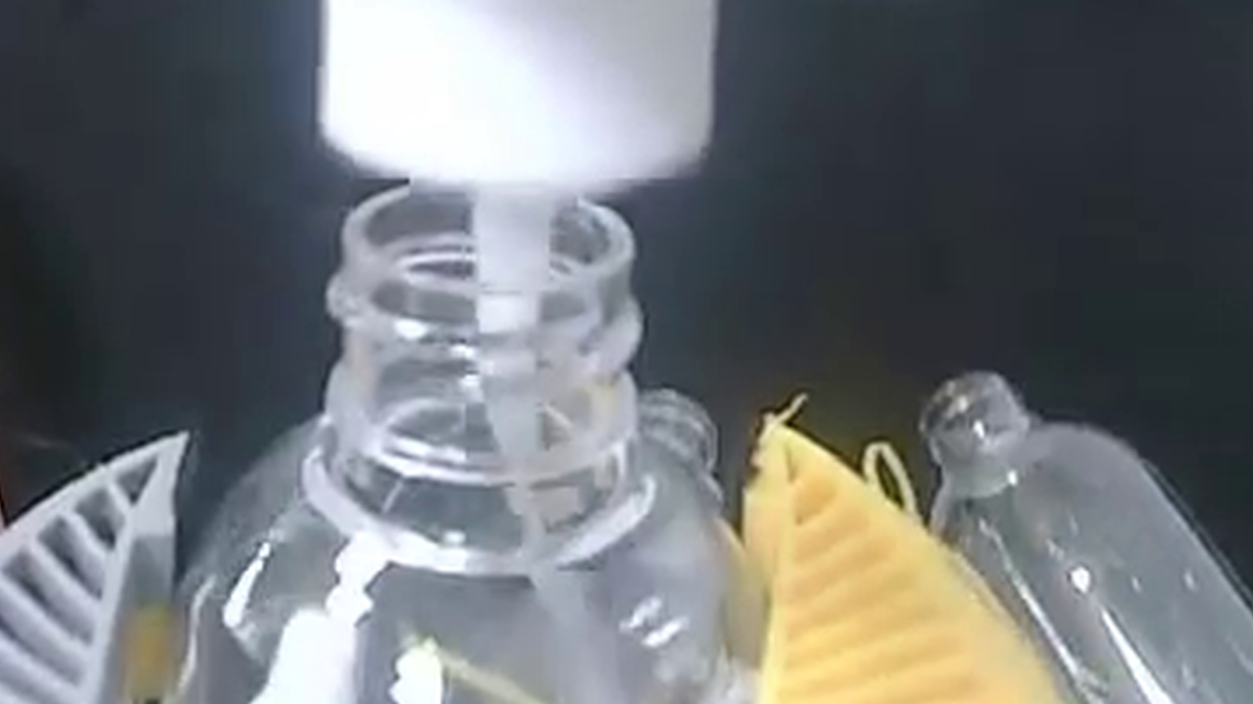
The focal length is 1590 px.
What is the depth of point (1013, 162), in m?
0.42
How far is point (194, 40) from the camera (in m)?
0.48
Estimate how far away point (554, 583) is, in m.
0.10
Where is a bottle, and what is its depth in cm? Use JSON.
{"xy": [477, 551], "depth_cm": 10.4}
